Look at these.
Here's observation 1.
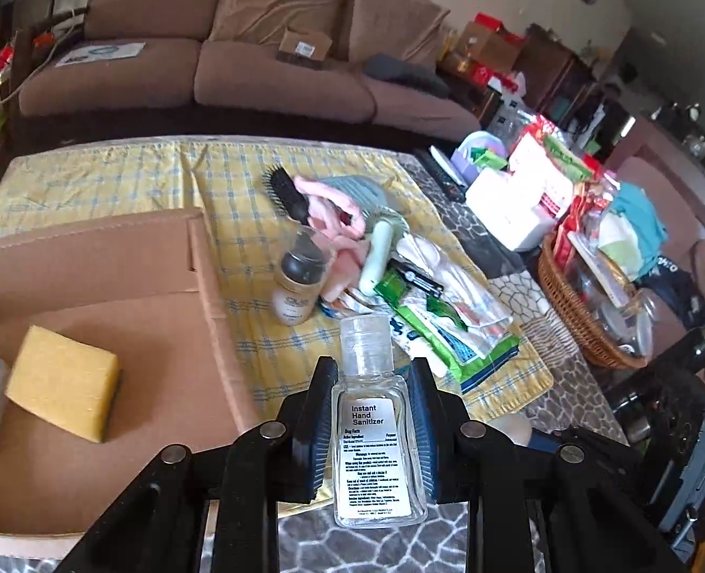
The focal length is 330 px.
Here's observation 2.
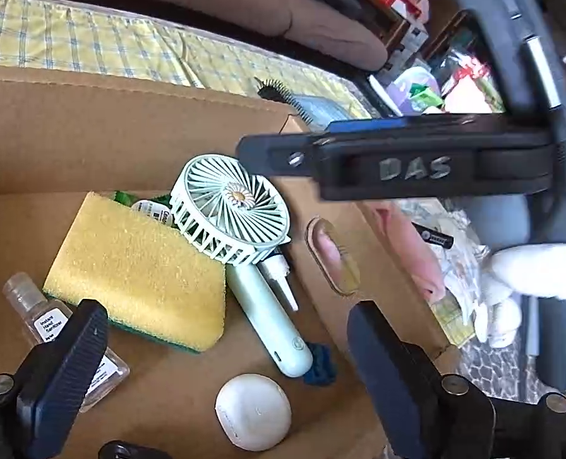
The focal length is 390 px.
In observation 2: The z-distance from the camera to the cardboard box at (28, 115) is 17.2 centimeters.
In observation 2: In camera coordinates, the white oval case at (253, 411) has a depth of 20.6 centimeters.
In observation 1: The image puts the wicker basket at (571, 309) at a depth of 45.8 centimeters.
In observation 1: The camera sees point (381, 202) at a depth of 50.5 centimeters.
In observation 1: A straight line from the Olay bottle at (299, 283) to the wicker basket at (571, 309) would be 44.4 centimeters long.
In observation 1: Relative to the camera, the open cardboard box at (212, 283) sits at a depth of 21.7 centimeters.
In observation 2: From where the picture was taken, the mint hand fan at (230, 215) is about 24.3 centimeters away.
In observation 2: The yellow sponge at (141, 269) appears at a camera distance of 20.8 centimeters.
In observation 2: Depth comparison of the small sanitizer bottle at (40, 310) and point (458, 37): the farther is point (458, 37).
